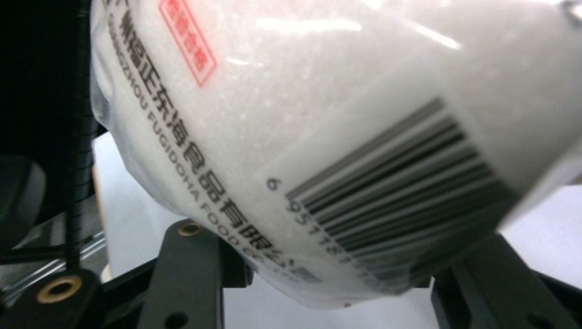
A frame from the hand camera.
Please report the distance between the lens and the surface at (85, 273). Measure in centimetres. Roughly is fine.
Approximately 6 centimetres.
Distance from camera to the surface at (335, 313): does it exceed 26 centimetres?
nope
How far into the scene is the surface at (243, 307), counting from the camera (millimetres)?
About 170 millimetres.
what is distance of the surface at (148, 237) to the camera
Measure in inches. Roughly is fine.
9 inches or so.
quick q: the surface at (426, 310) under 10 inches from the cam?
yep
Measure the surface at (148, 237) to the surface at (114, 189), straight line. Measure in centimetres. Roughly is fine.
About 8 centimetres, straight-line.
